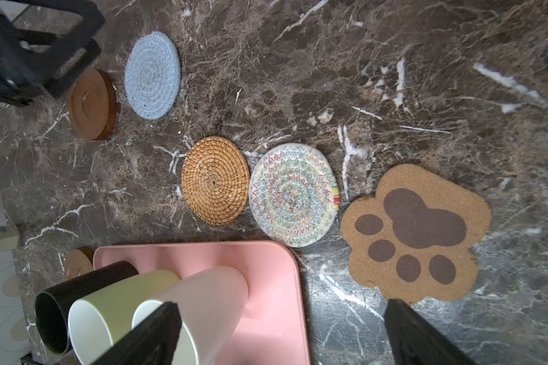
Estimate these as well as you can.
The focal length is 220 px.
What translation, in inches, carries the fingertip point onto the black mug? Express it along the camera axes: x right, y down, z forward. [-11.0, 3.0, 7.0]
